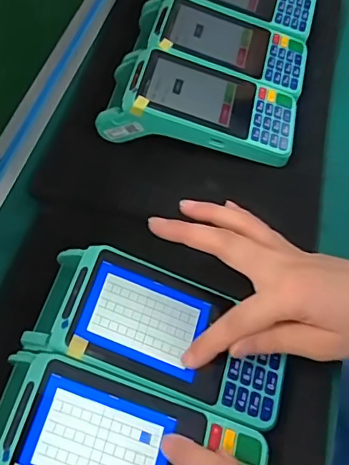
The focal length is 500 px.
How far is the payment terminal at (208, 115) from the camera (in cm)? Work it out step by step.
Opposite edges: (112, 91), (296, 118)
Physical size ≈ 16.8 cm
Size in pixels = √((296 − 112)² + (118 − 91)²) = 186 px
Distance = focal length × physical size / size in pixels = 500 × 16.8 / 186 = 45.2 cm
